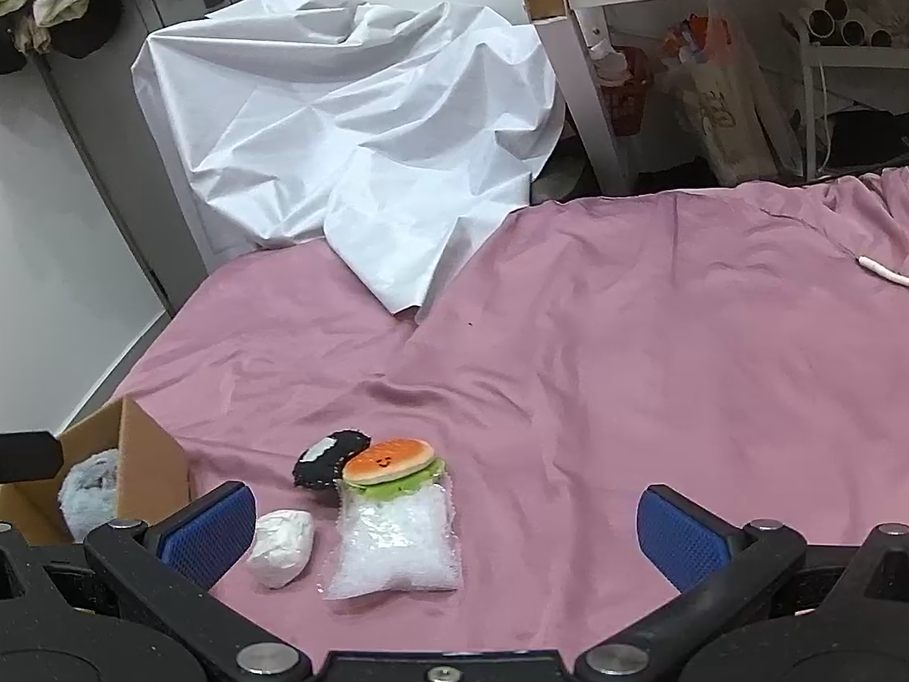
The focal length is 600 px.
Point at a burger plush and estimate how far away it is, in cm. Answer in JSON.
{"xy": [390, 466], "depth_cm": 34.4}
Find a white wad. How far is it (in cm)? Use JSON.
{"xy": [282, 546], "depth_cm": 33.0}
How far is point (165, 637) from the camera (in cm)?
5.5
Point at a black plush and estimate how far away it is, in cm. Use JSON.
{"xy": [326, 469], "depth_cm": 36.7}
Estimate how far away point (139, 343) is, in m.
1.62
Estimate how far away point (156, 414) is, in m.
0.55
